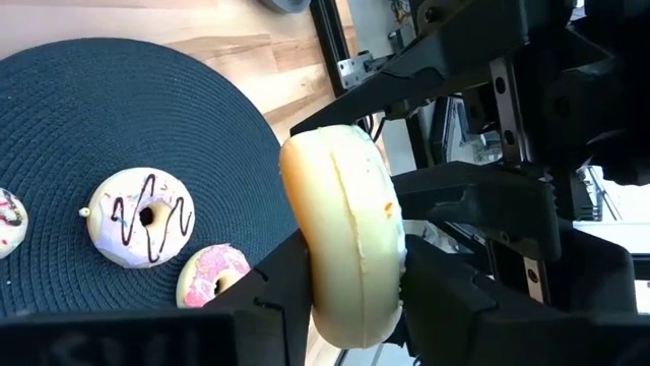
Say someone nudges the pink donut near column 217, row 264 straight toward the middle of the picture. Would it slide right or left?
right
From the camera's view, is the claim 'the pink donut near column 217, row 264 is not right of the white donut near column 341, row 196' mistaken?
no
